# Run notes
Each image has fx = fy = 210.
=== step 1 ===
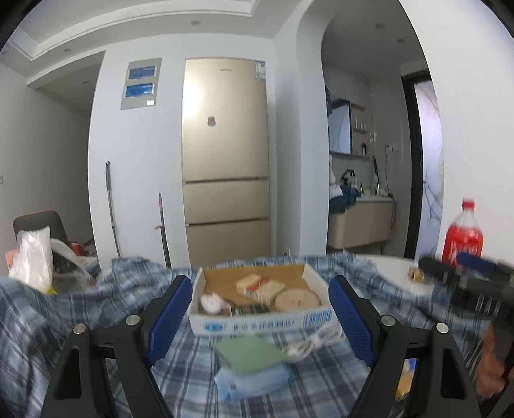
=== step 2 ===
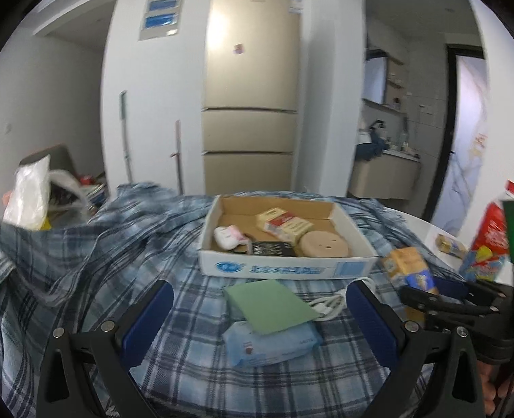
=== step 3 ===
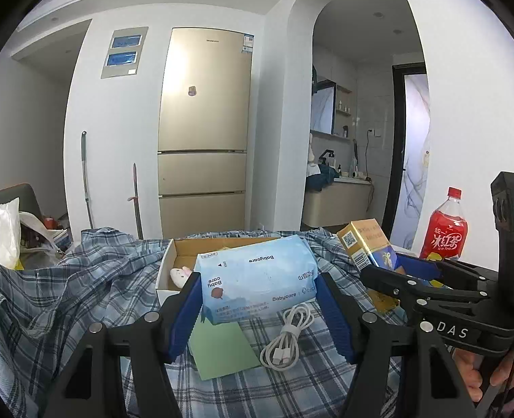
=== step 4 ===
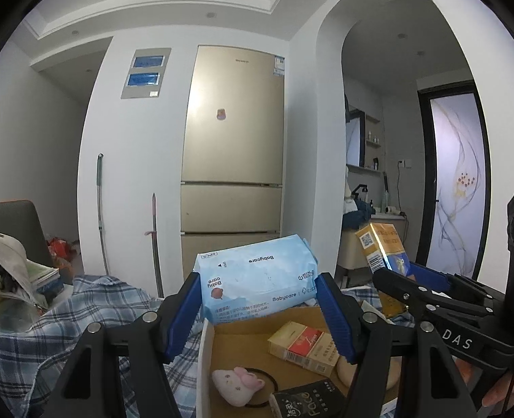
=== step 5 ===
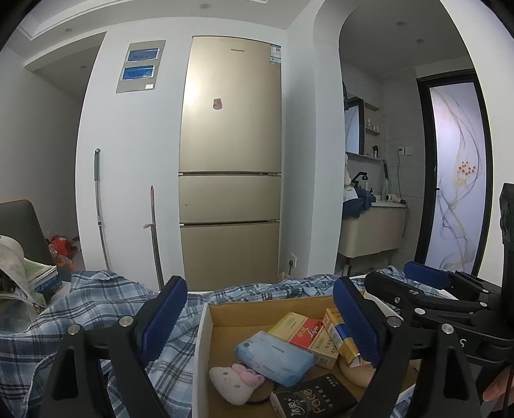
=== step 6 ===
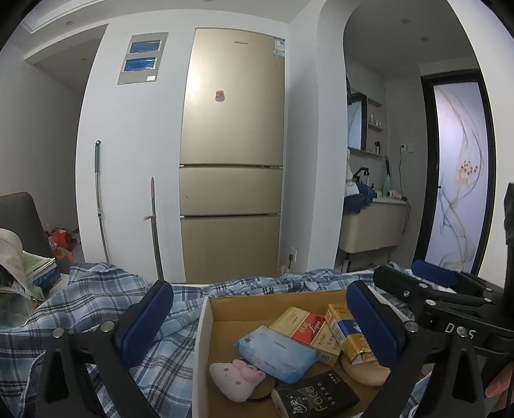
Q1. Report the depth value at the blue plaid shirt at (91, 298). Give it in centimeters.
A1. The blue plaid shirt at (91, 298) sits about 20.4cm away.

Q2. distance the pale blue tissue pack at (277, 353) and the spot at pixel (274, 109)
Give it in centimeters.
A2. Estimated: 107.1cm.

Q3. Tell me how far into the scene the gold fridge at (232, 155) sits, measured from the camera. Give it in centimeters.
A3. The depth is 99.0cm.

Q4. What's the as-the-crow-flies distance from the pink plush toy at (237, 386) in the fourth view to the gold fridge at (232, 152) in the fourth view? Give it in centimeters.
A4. The distance is about 98.7cm.

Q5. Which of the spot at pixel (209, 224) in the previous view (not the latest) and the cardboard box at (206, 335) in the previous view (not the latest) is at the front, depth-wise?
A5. The cardboard box at (206, 335) in the previous view (not the latest) is closest.

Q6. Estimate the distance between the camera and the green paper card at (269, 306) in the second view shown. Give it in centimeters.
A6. 19.5cm.

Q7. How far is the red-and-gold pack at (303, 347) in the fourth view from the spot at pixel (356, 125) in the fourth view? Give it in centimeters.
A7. 218.6cm or so.

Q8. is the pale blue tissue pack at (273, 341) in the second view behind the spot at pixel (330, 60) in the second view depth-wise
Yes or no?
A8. no

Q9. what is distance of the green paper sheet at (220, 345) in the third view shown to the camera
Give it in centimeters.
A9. Maybe 20.3cm.

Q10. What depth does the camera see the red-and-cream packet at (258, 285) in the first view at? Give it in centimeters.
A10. That's 39.8cm.

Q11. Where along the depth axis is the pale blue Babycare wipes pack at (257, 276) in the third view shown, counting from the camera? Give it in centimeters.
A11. About 10.9cm from the camera.

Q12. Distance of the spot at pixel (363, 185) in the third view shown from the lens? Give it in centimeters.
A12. That's 172.7cm.

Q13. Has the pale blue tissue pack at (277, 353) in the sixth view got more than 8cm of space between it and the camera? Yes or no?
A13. yes

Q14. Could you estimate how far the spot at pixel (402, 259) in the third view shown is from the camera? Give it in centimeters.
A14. Roughly 16.9cm from the viewpoint.

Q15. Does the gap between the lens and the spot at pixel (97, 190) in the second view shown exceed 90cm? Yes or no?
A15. no

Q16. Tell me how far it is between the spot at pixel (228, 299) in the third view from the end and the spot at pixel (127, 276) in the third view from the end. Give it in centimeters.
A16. I get 167.6cm.

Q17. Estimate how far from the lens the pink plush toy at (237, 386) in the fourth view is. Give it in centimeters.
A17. Close to 13.7cm.

